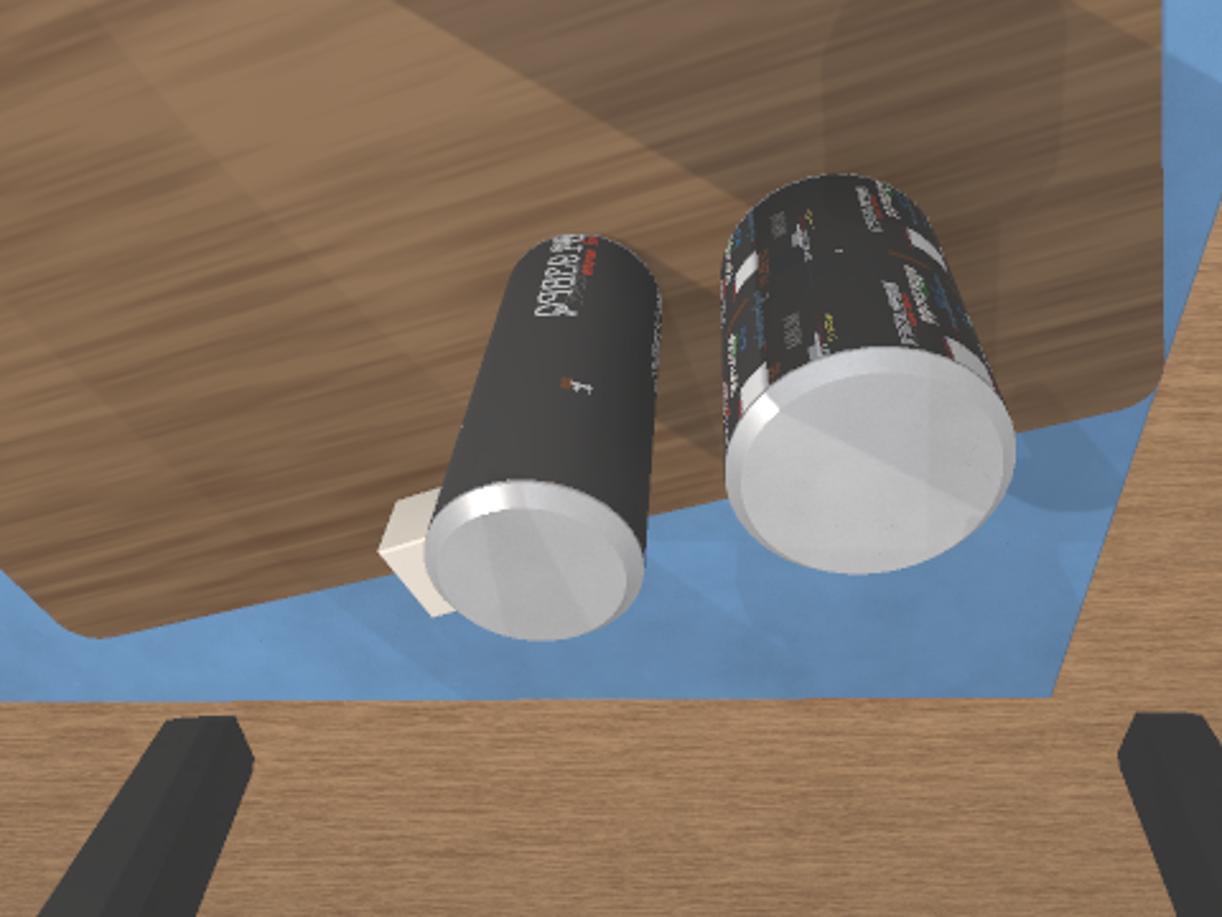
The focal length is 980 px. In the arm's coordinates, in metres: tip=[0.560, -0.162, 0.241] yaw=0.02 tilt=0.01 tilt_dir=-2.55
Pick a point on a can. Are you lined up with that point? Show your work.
Can: pixel (854, 383)
Spot straight below the gripper: (699, 91)
Error right in the picture ≈ 0.036 m
Error up in the picture ≈ -0.031 m
Picture right, in the arm's axes = (cos(yaw), sin(yaw)) = (cos(0.02), sin(0.02)) = (1.000, 0.020)
Picture up, in the arm's axes = (-sin(yaw), cos(yaw)) = (-0.020, 1.000)
Move = error right × picture right + error up × picture up = 0.036 × (1.000, 0.020) + (-0.031) × (-0.020, 1.000) = (0.037, -0.030) m
New position = tip + move = (0.560, -0.162) + (0.037, -0.030) = (0.597, -0.192) m
Distance to move = √(0.037² + (-0.030)²) = 0.048 m
Lined up (within 0.02 m)? 0.048 ≥ 0.02, so no
